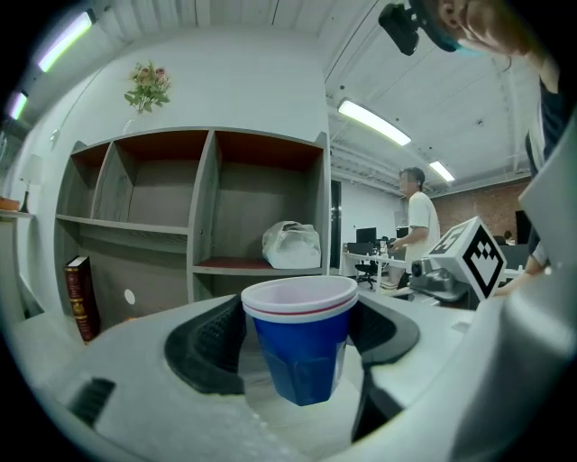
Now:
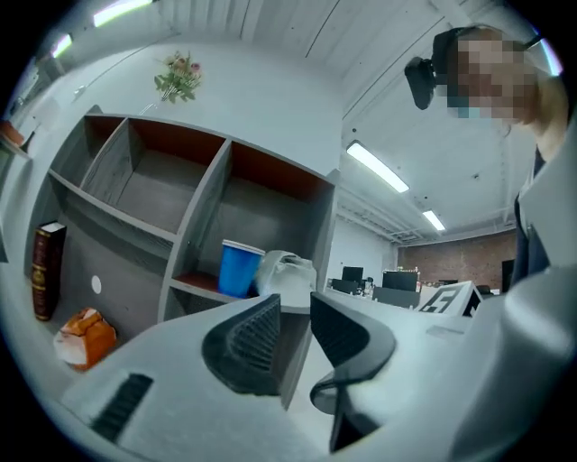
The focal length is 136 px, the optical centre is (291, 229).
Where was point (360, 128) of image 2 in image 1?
[348, 84]
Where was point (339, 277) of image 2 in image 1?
[354, 240]
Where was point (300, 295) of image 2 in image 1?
[306, 257]
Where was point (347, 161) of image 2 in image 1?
[340, 120]
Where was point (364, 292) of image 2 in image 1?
[380, 252]
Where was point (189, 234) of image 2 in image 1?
[199, 224]
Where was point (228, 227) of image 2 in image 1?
[233, 210]
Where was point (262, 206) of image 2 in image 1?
[259, 183]
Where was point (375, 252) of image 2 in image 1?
[386, 210]
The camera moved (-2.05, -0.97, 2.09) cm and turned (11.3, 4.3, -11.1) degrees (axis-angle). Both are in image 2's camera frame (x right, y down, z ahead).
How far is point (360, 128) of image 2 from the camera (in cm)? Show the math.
Same point in image 1: (348, 84)
Lens distortion: too large to triangulate
Estimated depth ≈ 148.3 cm
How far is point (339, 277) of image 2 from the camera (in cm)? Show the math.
Same point in image 1: (354, 240)
Lens distortion: small
Without the rotation = (354, 240) rotated by (-11.3, -4.3, 11.1) degrees = (339, 278)
Disparity in y = 278 - 277 = 1 px, too small to triangulate
Estimated depth ≈ 345.4 cm
